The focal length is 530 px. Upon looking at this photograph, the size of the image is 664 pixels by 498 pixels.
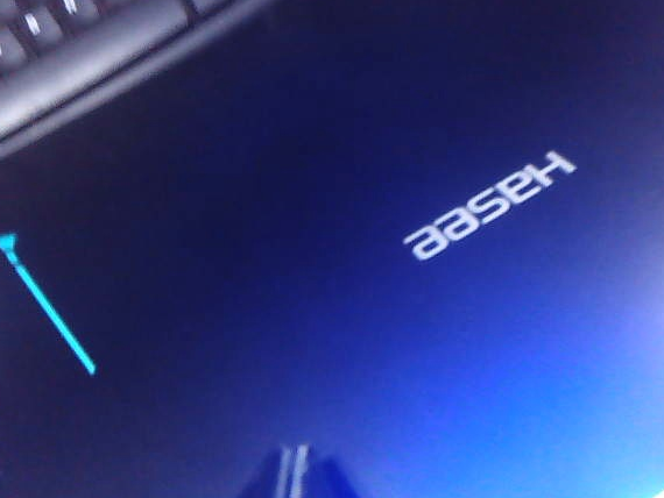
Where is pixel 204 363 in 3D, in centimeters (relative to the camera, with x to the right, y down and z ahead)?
(-4.4, 4.0, 18.5)

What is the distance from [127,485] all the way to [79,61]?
18.3 centimetres

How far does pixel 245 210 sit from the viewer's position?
20.8 centimetres

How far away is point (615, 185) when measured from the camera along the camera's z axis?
0.184 m

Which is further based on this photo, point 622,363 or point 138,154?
point 138,154

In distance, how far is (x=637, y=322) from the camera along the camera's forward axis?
0.165 metres

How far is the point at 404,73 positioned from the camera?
228 millimetres

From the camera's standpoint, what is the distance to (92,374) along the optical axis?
19.1 centimetres

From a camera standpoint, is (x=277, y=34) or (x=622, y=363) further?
(x=277, y=34)

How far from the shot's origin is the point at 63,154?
232mm

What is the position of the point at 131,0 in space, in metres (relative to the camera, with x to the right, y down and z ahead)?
(-0.093, -0.115, 0.247)

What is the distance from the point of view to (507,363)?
0.167m

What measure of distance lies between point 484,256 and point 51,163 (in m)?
0.184

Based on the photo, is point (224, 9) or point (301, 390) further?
point (224, 9)

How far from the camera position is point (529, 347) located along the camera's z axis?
168mm

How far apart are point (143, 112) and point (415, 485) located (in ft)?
0.611

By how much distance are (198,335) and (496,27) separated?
0.181 metres

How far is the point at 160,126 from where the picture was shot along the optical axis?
23.1cm

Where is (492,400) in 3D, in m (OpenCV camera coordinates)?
(0.049, 0.047, 0.163)

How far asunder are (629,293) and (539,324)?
0.099 feet

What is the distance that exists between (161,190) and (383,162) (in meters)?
0.091
